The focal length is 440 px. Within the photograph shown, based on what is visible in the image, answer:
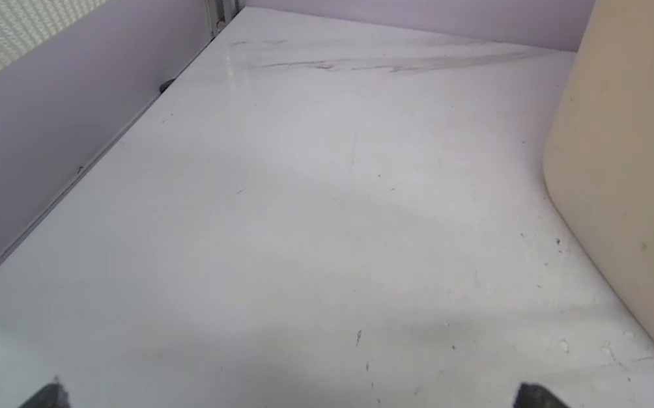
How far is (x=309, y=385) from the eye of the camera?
0.207 metres

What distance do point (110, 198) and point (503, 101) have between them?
0.987 feet

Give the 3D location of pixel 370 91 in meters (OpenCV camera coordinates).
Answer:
(0.035, -0.089, 0.364)

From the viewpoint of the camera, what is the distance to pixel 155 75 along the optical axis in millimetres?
398

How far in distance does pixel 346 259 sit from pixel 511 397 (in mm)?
97

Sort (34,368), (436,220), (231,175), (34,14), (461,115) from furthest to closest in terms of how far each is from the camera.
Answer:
(461,115), (231,175), (436,220), (34,368), (34,14)

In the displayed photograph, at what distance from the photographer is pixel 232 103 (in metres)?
0.353

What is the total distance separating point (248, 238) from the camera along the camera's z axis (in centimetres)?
26.2

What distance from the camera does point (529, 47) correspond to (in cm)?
41.4

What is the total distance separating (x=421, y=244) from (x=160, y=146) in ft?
0.643

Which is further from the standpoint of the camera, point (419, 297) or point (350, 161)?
point (350, 161)

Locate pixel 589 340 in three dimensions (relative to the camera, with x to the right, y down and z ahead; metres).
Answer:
(0.123, 0.059, 0.223)

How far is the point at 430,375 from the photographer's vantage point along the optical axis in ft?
0.693

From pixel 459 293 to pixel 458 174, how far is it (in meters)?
0.088

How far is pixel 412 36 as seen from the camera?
430 mm

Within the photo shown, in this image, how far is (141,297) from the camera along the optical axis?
0.772 feet

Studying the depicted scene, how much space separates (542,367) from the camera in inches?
8.44

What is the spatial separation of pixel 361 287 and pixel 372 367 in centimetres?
4.0

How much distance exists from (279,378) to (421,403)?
0.064 meters

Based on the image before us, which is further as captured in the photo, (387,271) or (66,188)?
(66,188)

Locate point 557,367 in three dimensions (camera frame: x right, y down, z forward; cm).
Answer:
(10.3, 6.8, 21.4)

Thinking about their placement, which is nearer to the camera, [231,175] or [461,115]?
[231,175]

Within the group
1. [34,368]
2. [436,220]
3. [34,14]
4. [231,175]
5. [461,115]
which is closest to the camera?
[34,14]
